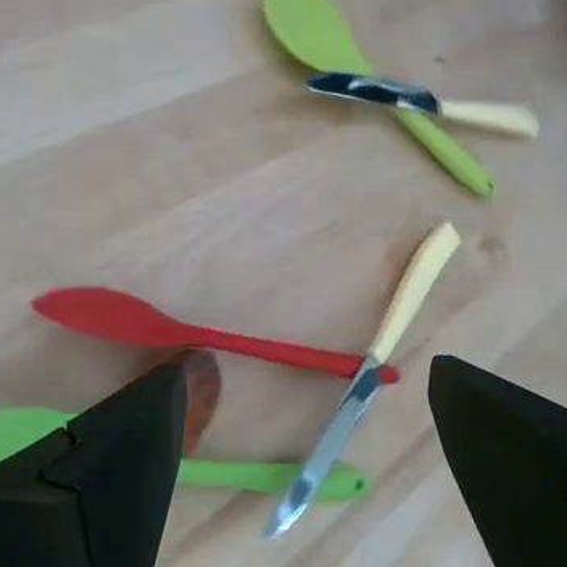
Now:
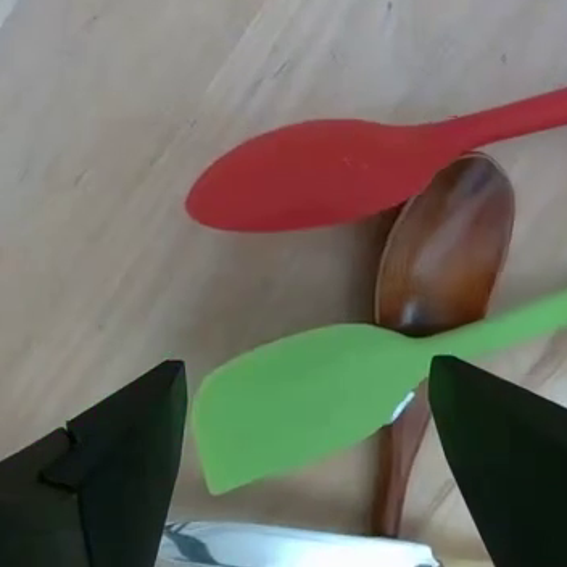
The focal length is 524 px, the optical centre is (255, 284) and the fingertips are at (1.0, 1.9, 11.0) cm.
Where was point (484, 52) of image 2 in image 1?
[235, 305]
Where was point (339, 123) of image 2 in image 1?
[139, 300]
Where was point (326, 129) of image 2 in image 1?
[130, 300]
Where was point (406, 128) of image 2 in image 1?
[172, 318]
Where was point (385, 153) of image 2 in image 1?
[153, 323]
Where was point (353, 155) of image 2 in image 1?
[136, 315]
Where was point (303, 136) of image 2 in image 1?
[116, 296]
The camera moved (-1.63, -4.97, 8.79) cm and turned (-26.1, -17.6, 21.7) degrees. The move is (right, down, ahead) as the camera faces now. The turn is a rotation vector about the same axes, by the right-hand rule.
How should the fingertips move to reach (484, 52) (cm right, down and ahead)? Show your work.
Same point in image 1: (235, 305)
Lens distortion: small
With the camera's turn undone = (235, 305) rotated by (26.1, 17.6, -21.7) degrees = (365, 26)
Parallax in x = 365 - 484 = -119 px
Pixels from centre = 365 - 255 = 110 px
Depth = (focal length * move right - pixels from centre * move ahead) / parallax = (524 * (-1.63) - 110 * 8.79) / (-119) = (-854.12 - 966.9) / (-119) = -1821.02 / (-119) = 15.3 cm
Right of the camera ~ 6.8 cm
Down from the camera ~ -6.9 cm
Offset = (right, down, depth) - fingertips = (6.8, -6.9, 15.3) - (1.0, 1.9, 11.0) = (5.8, -8.8, 4.3) cm
Would the fingertips close on that exact spot? no
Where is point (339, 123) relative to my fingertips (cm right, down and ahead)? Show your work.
Same point in image 1: (139, 300)
Lens distortion: small
With the camera's turn undone = (139, 300) rotated by (26.1, 17.6, -21.7) degrees = (265, 68)
Parallax in x = 265 - 339 = -74 px
Pixels from centre = 265 - 255 = 10 px
Depth = (focal length * move right - pixels from centre * move ahead) / parallax = (524 * (-1.63) - 10 * 8.79) / (-74) = (-854.12 - 87.9) / (-74) = -942.02 / (-74) = 12.7 cm
Right of the camera = (x - centre x) * depth / focal length = (339 - 255) * 12.7 / 524 = 2.0 cm
Down from the camera = (y - centre y) * depth / focal length = (123 - 284) * 12.7 / 524 = -3.9 cm
Offset = (right, down, depth) - fingertips = (2.0, -3.9, 12.7) - (1.0, 1.9, 11.0) = (1.0, -5.8, 1.7) cm
Would the fingertips close on that exact spot? no
